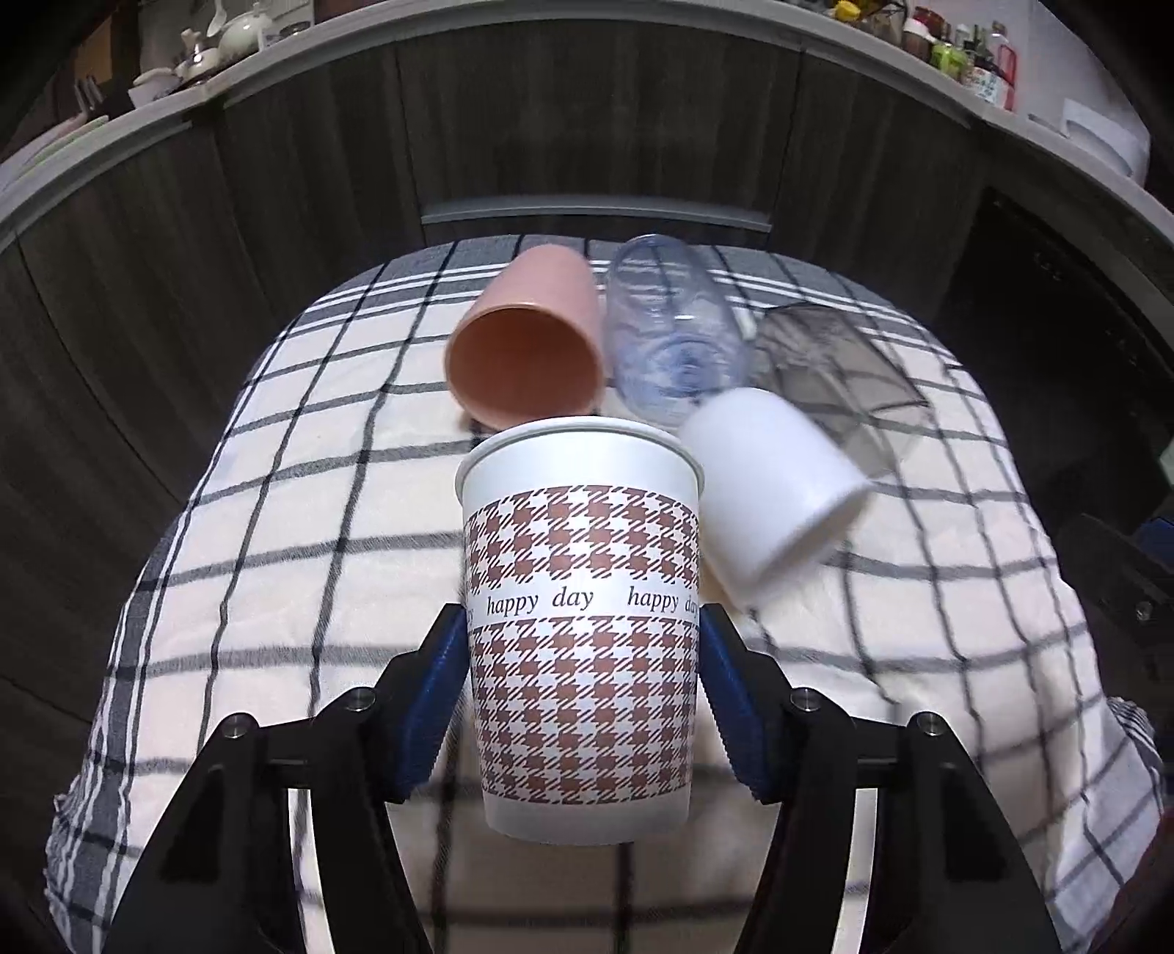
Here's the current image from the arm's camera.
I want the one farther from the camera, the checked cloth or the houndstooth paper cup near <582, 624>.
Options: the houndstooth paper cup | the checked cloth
the checked cloth
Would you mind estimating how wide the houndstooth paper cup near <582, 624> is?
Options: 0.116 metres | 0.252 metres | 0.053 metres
0.053 metres
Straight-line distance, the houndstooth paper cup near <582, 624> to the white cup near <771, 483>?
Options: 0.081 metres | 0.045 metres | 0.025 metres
0.081 metres
